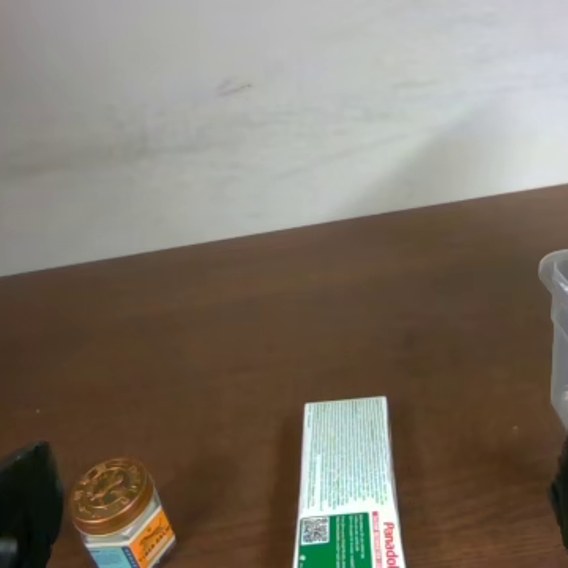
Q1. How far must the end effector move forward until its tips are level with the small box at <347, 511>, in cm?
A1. Roughly 10.2 centimeters.

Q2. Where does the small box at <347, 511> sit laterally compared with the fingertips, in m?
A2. It comes to 0.018 meters right.

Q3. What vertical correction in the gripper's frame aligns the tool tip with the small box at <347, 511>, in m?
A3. Shift 0.134 meters down.

